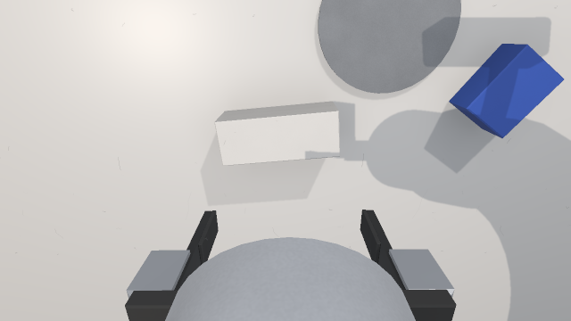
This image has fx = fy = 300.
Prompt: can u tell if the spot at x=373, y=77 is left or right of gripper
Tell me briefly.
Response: Right, judging by the image.

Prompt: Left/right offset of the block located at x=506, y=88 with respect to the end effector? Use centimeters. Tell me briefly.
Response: That's 14.9 cm to the right.

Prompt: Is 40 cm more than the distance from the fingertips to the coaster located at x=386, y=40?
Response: yes

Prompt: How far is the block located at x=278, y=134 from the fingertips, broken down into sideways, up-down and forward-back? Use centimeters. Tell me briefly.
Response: 0.7 cm to the left, 1.0 cm up and 9.3 cm forward in the gripper frame.

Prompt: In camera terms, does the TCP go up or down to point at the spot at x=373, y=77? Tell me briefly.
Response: It's up.

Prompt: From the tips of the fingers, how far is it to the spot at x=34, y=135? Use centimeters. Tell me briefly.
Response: 25.4 cm from the fingertips.

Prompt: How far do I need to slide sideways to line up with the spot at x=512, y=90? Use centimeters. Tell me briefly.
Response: Best guess: 15.4 cm to the right.

